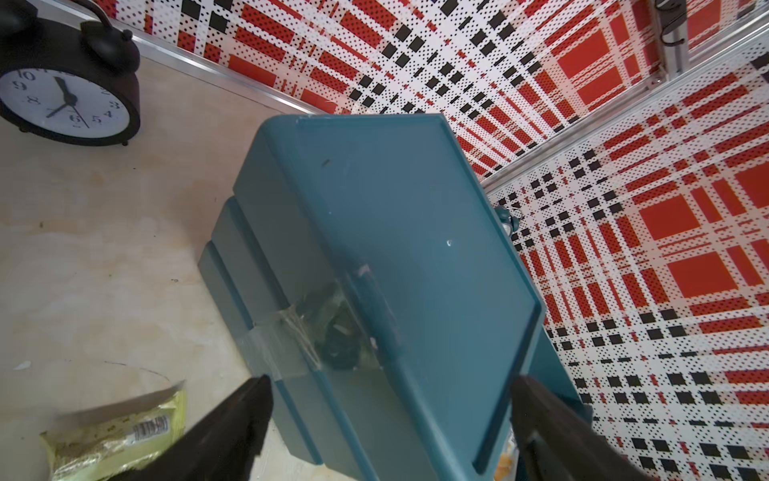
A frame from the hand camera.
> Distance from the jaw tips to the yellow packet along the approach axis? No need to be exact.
4 centimeters
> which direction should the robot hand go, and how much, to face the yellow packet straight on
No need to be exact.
19 centimeters left and 12 centimeters down
